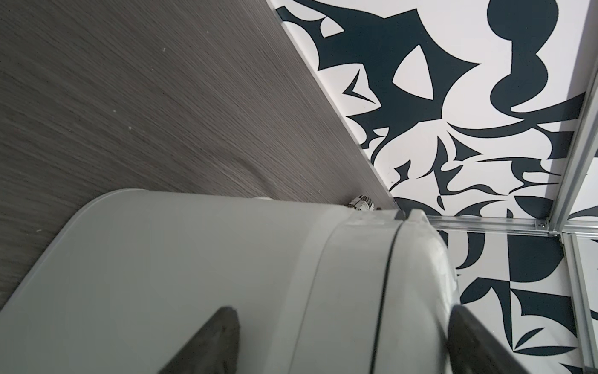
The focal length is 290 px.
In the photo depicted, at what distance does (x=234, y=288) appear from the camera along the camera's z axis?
119 millimetres

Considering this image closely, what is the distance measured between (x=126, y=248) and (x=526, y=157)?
0.689m

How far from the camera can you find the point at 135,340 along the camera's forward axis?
0.131 metres

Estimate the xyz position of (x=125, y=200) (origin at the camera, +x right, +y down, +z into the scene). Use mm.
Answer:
(-116, 7, 212)

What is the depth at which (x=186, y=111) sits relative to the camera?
279 millimetres

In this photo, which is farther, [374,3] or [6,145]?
[374,3]

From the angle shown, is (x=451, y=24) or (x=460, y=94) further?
(x=460, y=94)

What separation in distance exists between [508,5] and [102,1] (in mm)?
425

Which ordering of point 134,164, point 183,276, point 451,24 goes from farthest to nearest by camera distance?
point 451,24
point 134,164
point 183,276

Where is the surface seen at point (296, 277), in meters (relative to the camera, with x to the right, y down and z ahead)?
(0.000, 0.031, 0.109)

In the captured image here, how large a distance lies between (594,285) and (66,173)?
1043mm

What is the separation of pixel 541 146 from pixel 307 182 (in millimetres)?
477

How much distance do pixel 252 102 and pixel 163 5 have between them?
0.402ft

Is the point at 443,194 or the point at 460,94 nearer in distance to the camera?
the point at 460,94

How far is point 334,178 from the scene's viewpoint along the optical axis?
0.519 meters

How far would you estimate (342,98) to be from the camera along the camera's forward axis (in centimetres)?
54.1

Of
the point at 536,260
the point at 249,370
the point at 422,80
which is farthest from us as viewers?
the point at 536,260

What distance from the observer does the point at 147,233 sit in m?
0.167

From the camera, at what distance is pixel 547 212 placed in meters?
0.711

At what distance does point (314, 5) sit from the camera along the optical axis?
0.389 m

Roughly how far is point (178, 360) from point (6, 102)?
0.199 m

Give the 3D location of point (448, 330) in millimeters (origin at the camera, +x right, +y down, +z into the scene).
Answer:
(51, 45, 95)

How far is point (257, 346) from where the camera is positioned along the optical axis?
103mm
